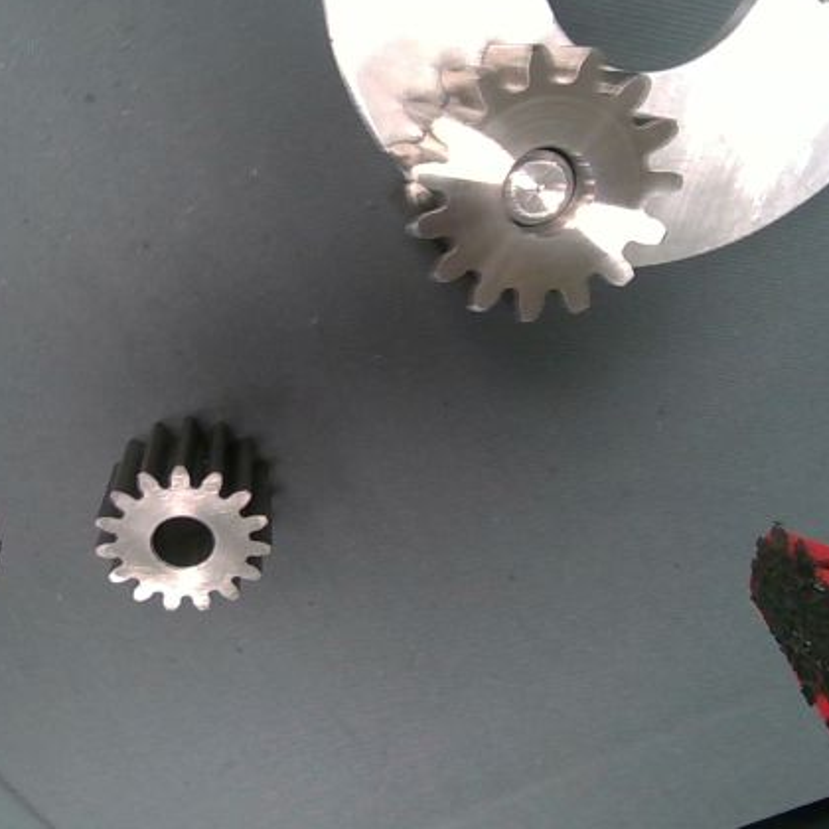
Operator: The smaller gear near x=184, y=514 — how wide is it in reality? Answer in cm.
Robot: 4.0 cm
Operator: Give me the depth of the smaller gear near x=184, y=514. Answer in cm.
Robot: 18.3 cm
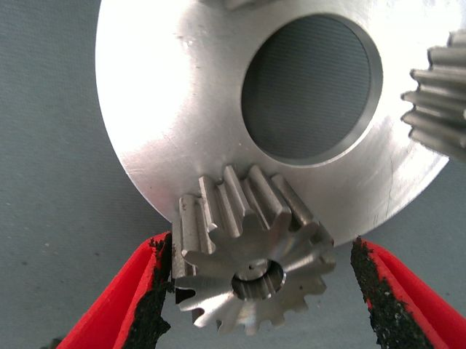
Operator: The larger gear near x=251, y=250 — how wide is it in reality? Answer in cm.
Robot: 4.6 cm
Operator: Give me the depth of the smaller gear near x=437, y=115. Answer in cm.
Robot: 9.0 cm
